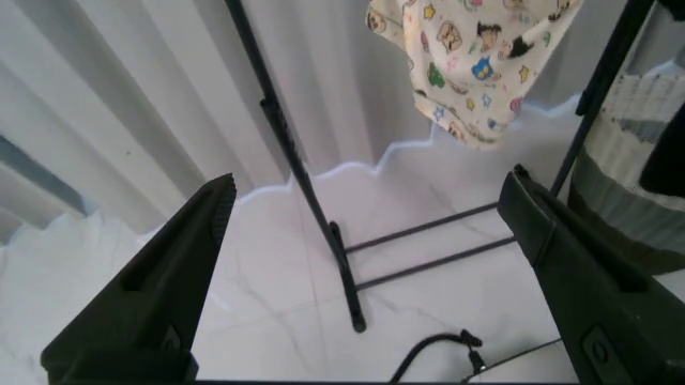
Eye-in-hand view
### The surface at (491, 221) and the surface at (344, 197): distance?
Roughly 0.54 m

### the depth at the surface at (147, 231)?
Roughly 1.39 m

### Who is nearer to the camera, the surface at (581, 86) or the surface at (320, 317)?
The surface at (320, 317)

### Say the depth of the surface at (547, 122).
Roughly 1.41 m

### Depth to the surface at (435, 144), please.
Roughly 1.43 m

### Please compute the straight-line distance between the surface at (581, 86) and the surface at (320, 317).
Roughly 1.27 m

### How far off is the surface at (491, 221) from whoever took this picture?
Roughly 1.20 m

